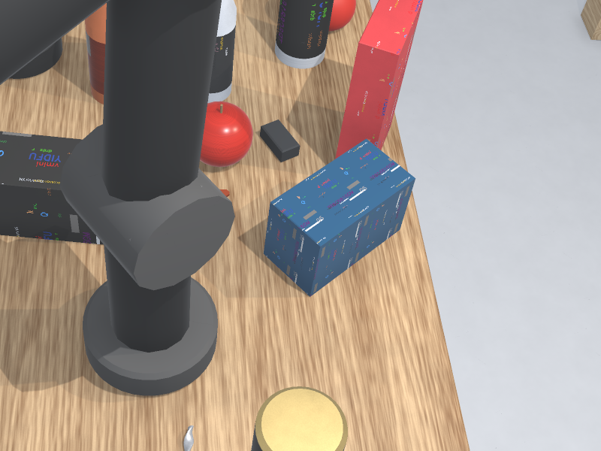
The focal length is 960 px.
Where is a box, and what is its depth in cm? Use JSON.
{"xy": [336, 216], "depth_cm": 85.1}
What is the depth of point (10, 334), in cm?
83.2
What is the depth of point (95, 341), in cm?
79.7
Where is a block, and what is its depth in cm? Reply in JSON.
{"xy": [279, 140], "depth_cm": 98.5}
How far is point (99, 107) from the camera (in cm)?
101.1
